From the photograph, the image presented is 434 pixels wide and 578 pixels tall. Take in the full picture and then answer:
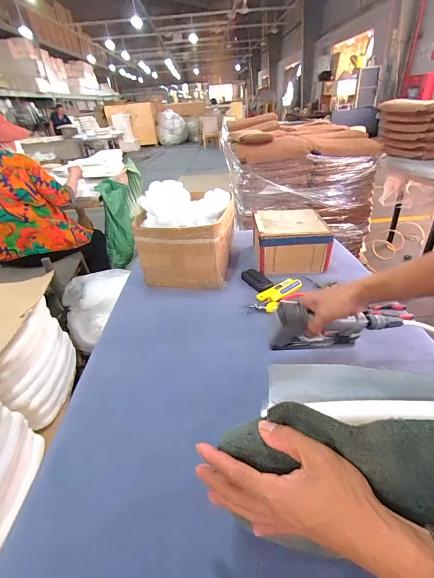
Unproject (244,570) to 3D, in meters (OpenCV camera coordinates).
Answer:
(0.033, 0.330, 0.341)

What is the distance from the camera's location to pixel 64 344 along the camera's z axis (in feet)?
4.687

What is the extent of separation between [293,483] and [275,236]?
0.681 m

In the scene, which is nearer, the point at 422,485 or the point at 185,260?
the point at 422,485

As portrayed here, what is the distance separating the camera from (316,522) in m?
0.222

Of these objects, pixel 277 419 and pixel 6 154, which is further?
pixel 6 154

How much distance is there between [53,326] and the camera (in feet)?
4.469

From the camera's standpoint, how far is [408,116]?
187.5 centimetres

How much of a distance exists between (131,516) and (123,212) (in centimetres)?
213.8

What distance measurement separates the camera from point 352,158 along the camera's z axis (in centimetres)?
180.9

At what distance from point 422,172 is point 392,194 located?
0.378 m

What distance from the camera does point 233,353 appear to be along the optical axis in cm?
62.6

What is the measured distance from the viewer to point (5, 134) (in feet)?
5.514

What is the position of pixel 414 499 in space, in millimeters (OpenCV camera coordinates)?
(165, 176, 243)

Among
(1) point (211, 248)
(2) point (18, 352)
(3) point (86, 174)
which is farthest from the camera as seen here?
(3) point (86, 174)

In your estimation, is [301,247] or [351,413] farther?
[301,247]

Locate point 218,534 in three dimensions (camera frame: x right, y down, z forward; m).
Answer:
(0.002, 0.316, 0.374)

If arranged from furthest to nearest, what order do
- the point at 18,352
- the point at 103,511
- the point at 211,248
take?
the point at 18,352 > the point at 211,248 > the point at 103,511

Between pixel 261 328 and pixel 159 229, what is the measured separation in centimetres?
36.1

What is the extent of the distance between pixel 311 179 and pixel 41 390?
6.050ft

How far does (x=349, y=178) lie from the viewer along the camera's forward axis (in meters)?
1.879

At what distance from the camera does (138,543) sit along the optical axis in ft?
1.222

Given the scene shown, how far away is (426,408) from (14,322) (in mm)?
1334
